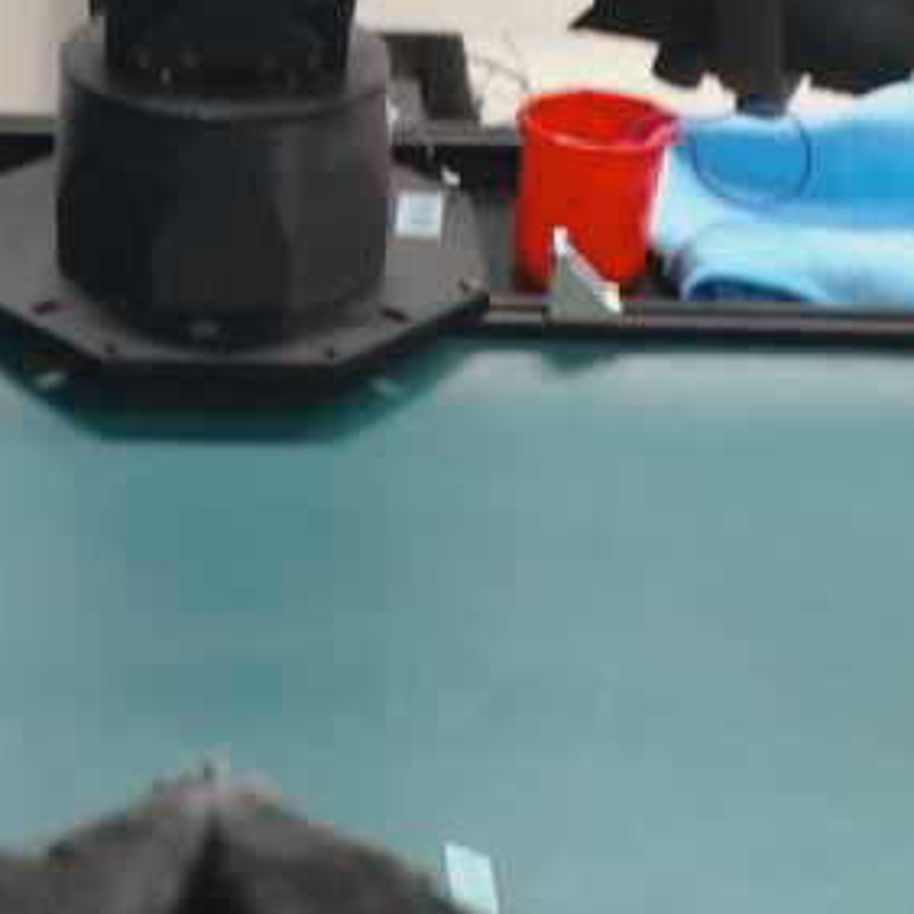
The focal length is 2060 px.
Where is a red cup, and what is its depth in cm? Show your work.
Location: (594, 183)
Edges: (520, 186), (656, 191)
Span in pixels = sqrt((656 - 520)**2 + (191 - 186)**2) = 136 px
Actual span ~ 5.5 cm
Distance = focal length * actual span / span in pixels = 2060 * 5.5 / 136 = 83.3 cm
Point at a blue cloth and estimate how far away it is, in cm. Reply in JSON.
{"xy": [831, 202], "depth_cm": 89.7}
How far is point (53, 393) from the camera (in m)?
0.789
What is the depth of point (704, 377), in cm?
81.1
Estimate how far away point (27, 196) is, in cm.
85.3
